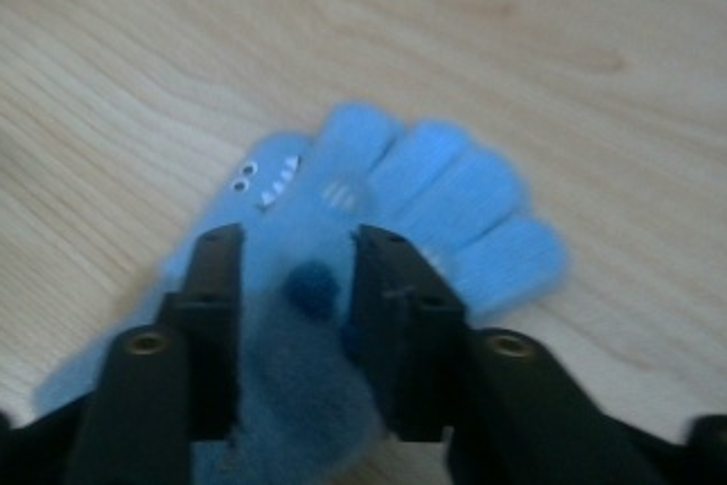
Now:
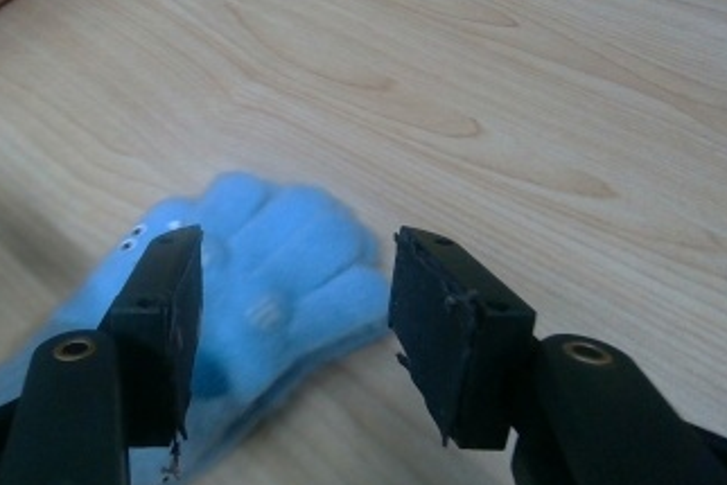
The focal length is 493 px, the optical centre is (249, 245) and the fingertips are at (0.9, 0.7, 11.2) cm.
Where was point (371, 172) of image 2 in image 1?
[502, 108]
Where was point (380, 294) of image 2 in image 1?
[555, 249]
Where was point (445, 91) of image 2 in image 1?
[576, 17]
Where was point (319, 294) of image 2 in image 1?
[481, 247]
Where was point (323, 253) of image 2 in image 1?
[478, 201]
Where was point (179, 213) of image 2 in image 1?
[296, 150]
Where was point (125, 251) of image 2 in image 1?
[240, 192]
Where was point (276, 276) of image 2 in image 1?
[429, 225]
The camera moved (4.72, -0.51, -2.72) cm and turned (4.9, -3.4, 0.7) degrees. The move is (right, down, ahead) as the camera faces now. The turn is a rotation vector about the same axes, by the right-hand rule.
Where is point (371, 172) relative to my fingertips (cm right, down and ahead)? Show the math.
Same point in image 1: (502, 108)
Lens distortion: small
With the camera's turn undone = (502, 108) rotated by (-4.9, 3.4, -0.7) degrees = (533, 146)
Shift in x = 533 − 371 = 162 px
Pixels from centre = 533 − 249 = 284 px
Depth = (focal length × move right − pixels from centre × move ahead) / shift = (493 × 4.72 − 284 × (-2.72)) / 162 = (2326.96 − (-772.48)) / 162 = 3099.44 / 162 = 19.1 cm
Right of the camera = (x − centre x) × depth / focal length = (371 − 249) × 19.1 / 493 = 4.7 cm
Down from the camera = (y − centre y) × depth / focal length = (172 − 245) × 19.1 / 493 = -2.8 cm
Offset = (right, down, depth) − fingertips = (4.7, -2.8, 19.1) − (0.9, 0.7, 11.2) = (3.8, -3.5, 7.9) cm
Between the fingers? no
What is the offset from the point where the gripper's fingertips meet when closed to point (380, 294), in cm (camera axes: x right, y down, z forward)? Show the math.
Same point in image 1: (555, 249)
Lens distortion: small
With the camera's turn undone = (555, 249) rotated by (-4.9, 3.4, -0.7) degrees = (599, 288)
Shift in x = 599 − 380 = 219 px
Pixels from centre = 599 − 249 = 350 px
Depth = (focal length × move right − pixels from centre × move ahead) / shift = (493 × 4.72 − 350 × (-2.72)) / 219 = (2326.96 − (-952)) / 219 = 3278.96 / 219 = 15.0 cm
Right of the camera = (x − centre x) × depth / focal length = (380 − 249) × 15.0 / 493 = 4.0 cm
Down from the camera = (y − centre y) × depth / focal length = (294 − 245) × 15.0 / 493 = 1.5 cm
Offset = (right, down, depth) − fingertips = (4.0, 1.5, 15.0) − (0.9, 0.7, 11.2) = (3.1, 0.8, 3.8) cm
Between the fingers? no
